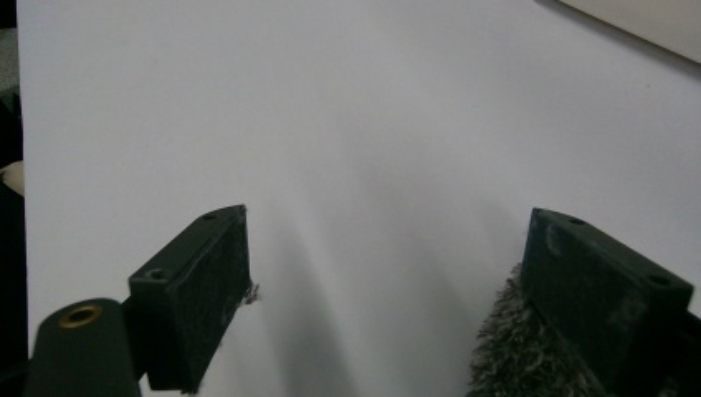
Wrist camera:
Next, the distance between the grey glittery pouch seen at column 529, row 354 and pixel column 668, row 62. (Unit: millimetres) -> ~174 millimetres
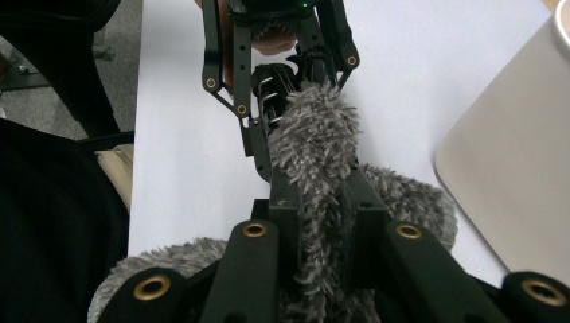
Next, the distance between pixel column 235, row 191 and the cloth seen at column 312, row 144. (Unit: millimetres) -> ~173 millimetres
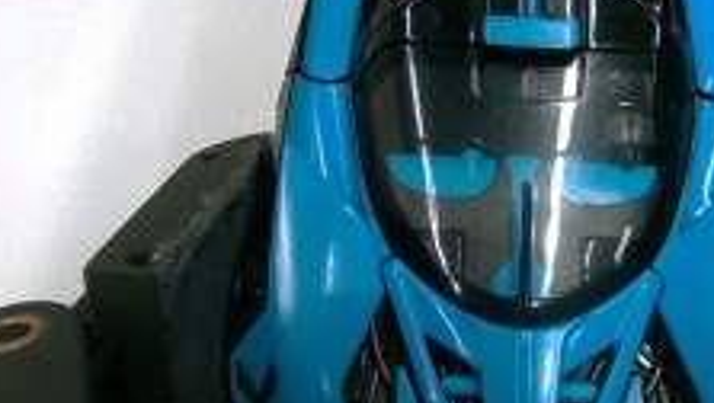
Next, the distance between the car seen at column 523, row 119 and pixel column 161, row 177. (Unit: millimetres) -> ~65 millimetres
